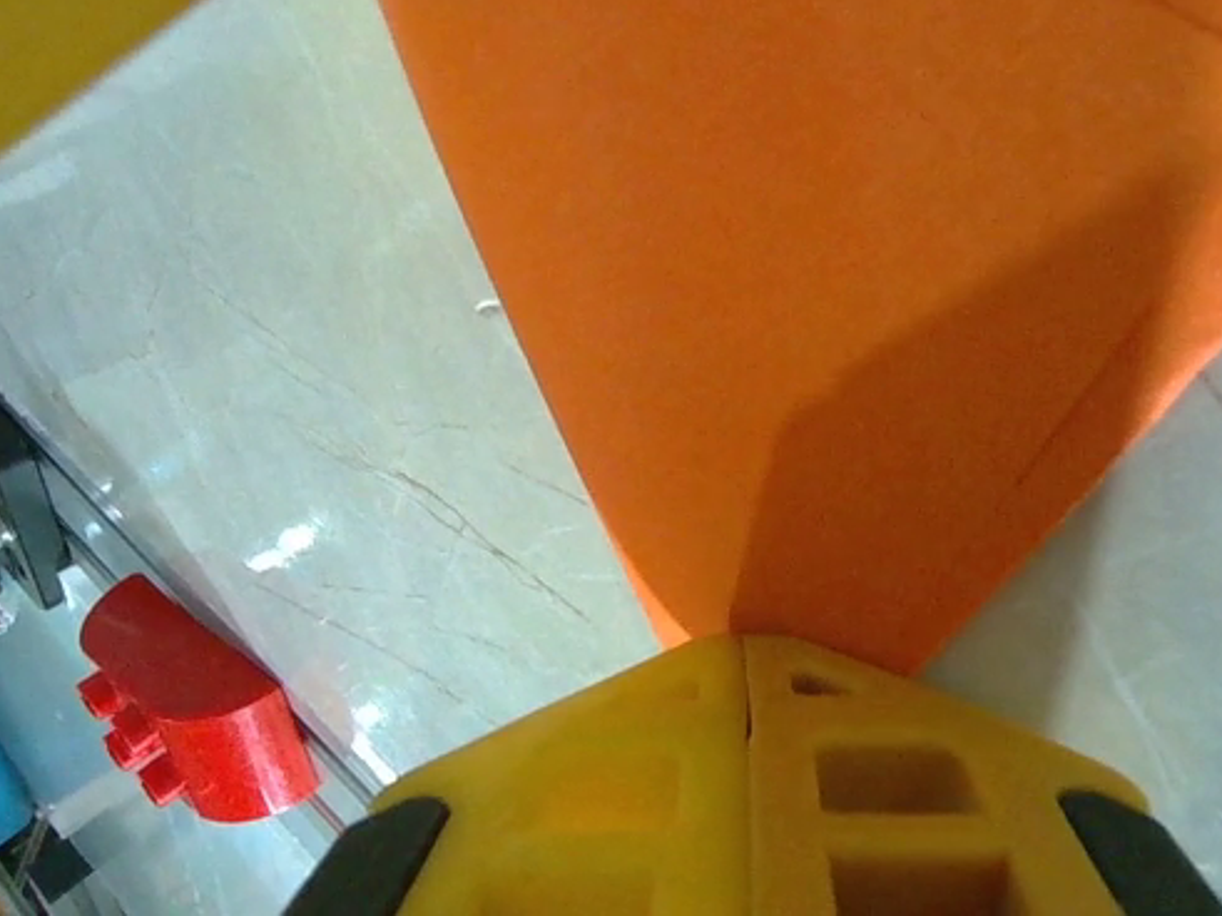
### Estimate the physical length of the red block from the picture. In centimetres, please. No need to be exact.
Judging from the image, the red block is about 6 centimeters long.

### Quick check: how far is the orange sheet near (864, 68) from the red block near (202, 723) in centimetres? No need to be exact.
The estimated distance from the red block near (202, 723) to the orange sheet near (864, 68) is 20 centimeters.

